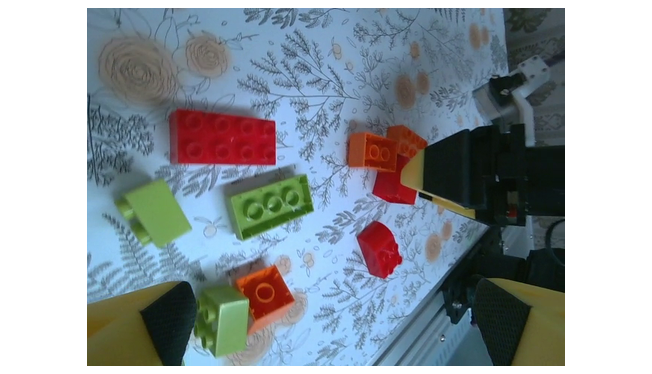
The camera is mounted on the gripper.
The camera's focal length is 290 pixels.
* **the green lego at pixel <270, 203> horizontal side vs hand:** Left
